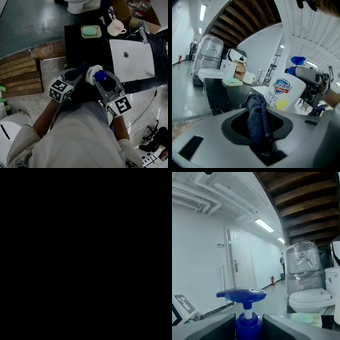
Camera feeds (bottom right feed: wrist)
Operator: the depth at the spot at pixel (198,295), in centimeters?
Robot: Somewhere near 134.6 centimeters.
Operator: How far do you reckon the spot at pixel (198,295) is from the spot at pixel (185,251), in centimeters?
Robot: I get 81.9 centimeters.
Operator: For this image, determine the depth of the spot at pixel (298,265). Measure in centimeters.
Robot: 120.5 centimeters.
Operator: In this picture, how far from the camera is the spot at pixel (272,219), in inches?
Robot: Close to 121.7 inches.
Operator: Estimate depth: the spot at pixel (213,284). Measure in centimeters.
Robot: Estimated at 164.8 centimeters.
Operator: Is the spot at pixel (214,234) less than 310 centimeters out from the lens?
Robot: Yes
